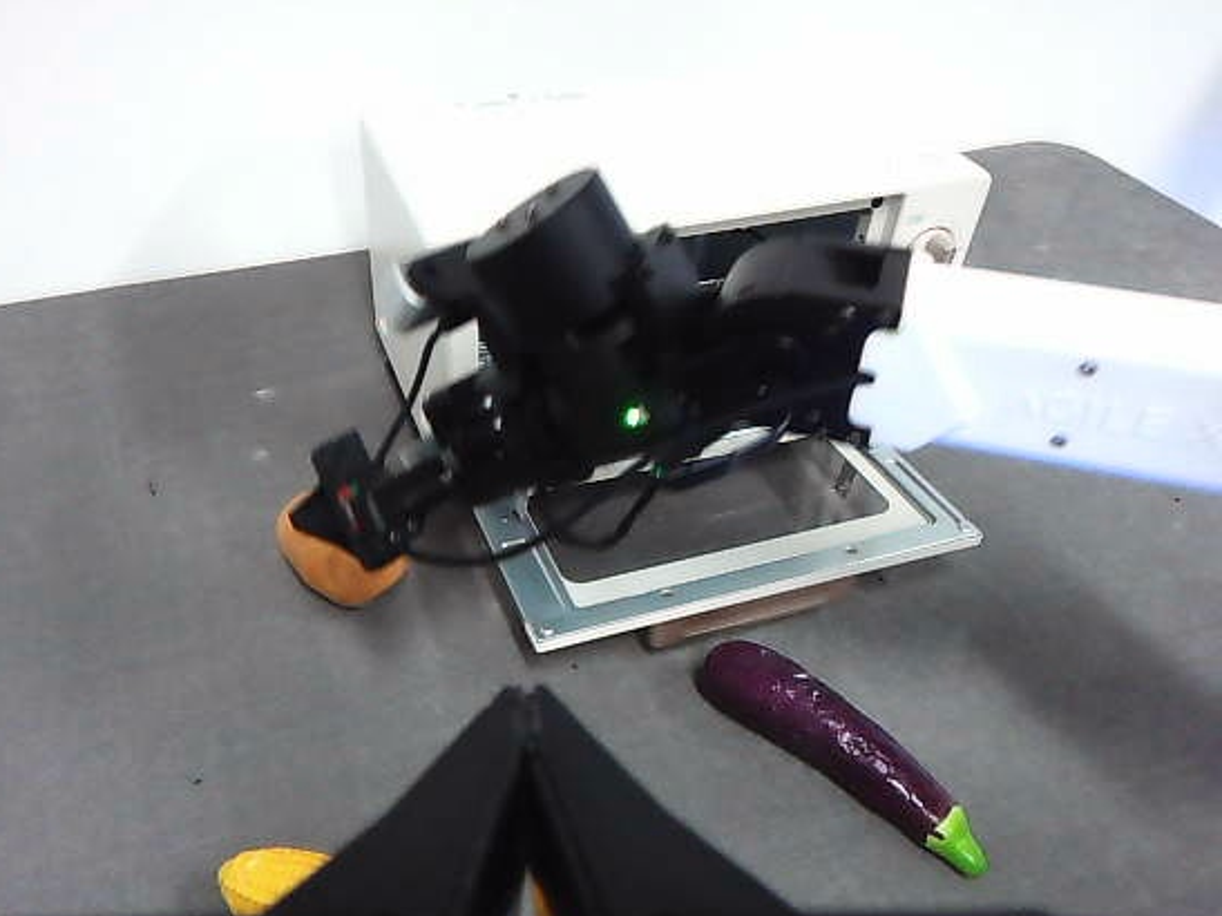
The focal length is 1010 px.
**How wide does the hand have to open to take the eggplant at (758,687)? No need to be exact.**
4 cm

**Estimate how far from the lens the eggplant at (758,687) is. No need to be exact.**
55 cm

